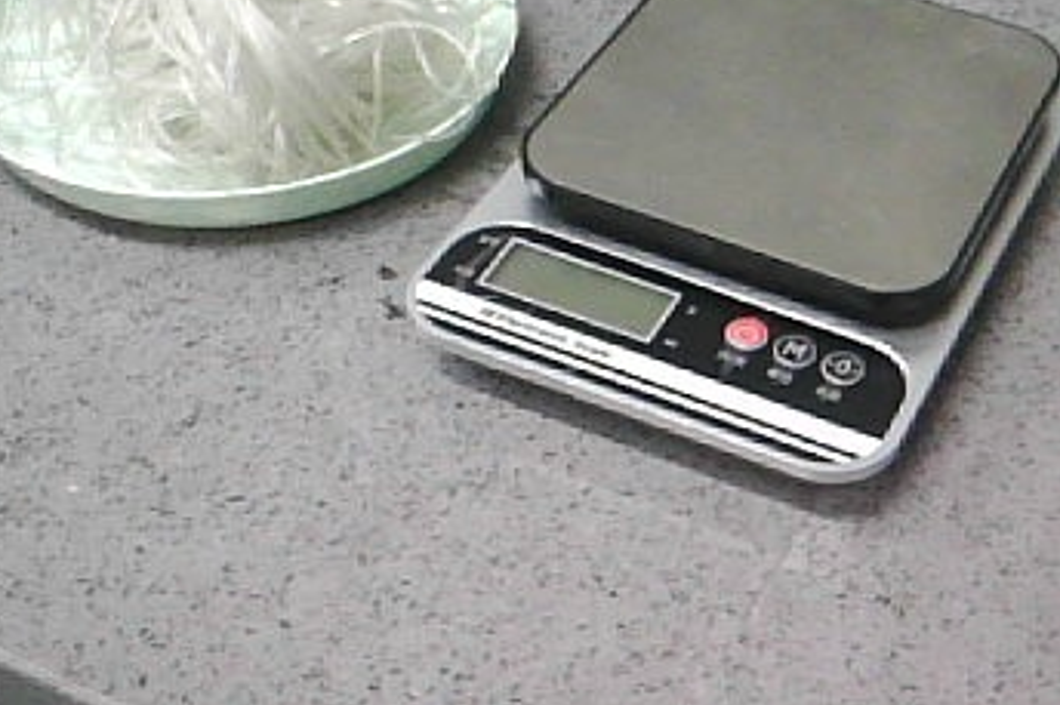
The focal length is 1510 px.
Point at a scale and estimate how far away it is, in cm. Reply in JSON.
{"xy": [744, 238], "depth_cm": 42.7}
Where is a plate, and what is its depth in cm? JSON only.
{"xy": [93, 177], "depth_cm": 45.6}
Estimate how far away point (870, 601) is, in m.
0.392
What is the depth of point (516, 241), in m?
0.441
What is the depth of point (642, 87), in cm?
46.6
